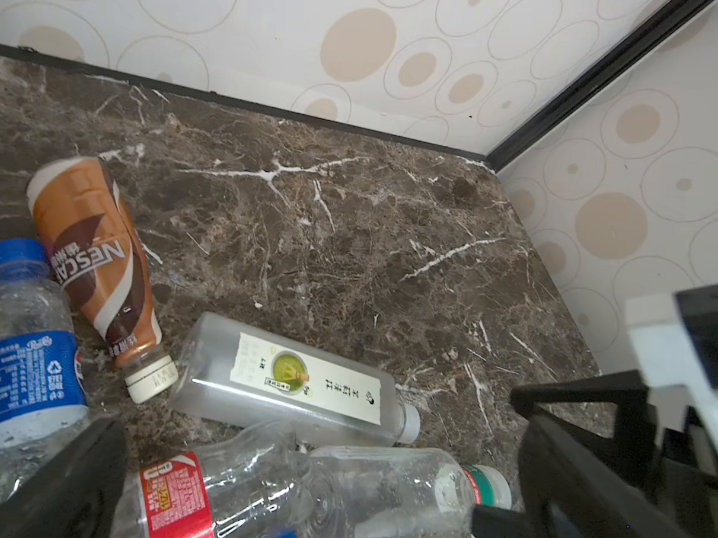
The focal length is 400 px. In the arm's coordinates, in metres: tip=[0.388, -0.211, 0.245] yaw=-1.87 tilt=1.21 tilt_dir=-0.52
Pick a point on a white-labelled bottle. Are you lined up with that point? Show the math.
White-labelled bottle: at (255, 377)
Going straight down, the gripper lands at: (152, 512)
Error right in the picture ~ 0.051 m
Error up in the picture ~ 0.073 m
Picture right, in the arm's axes = (cos(yaw), sin(yaw)) = (cos(-1.87), sin(-1.87)) = (-0.295, -0.956)
Picture up, in the arm's axes = (-sin(yaw), cos(yaw)) = (0.956, -0.295)
Move = error right * picture right + error up * picture up = 0.051 * (-0.295, -0.956) + 0.073 * (0.956, -0.295) = (0.055, -0.070) m
Goal = tip + move = (0.388, -0.211) + (0.055, -0.070) = (0.443, -0.281) m
Length of the move = sqrt(0.055**2 + (-0.070)**2) = 0.089 m
Lined up (within 0.02 m)? 0.089 >= 0.02, so no
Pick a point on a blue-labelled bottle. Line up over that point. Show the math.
Blue-labelled bottle: at (25, 402)
Going straight down, the gripper lands at: (152, 512)
Error right in the picture ~ -0.074 m
Error up in the picture ~ 0.042 m
Picture right, in the arm's axes = (cos(yaw), sin(yaw)) = (cos(-1.87), sin(-1.87)) = (-0.295, -0.956)
Picture up, in the arm's axes = (-sin(yaw), cos(yaw)) = (0.956, -0.295)
Move = error right * picture right + error up * picture up = -0.074 * (-0.295, -0.956) + 0.042 * (0.956, -0.295) = (0.062, 0.058) m
Goal = tip + move = (0.388, -0.211) + (0.062, 0.058) = (0.450, -0.153) m
Length of the move = sqrt(0.062**2 + 0.058**2) = 0.085 m
Lined up before moving (within 0.02 m)? 0.085 >= 0.02, so no
